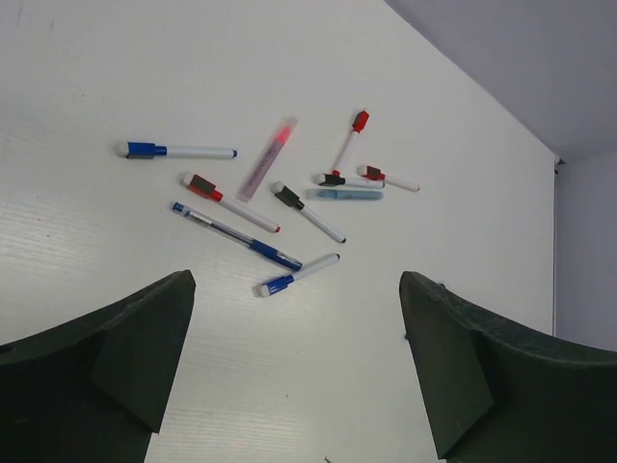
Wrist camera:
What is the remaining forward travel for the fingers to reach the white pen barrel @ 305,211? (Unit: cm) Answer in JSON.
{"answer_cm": 20.9}
